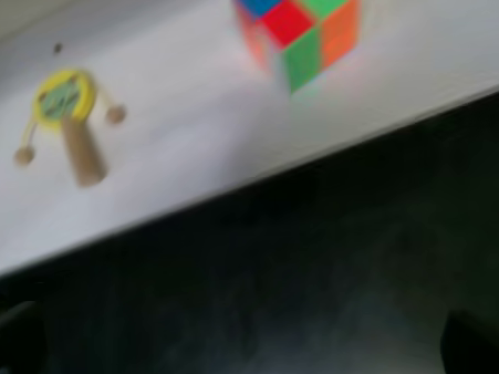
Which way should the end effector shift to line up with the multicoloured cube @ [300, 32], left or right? right
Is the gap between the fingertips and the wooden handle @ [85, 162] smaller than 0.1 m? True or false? false
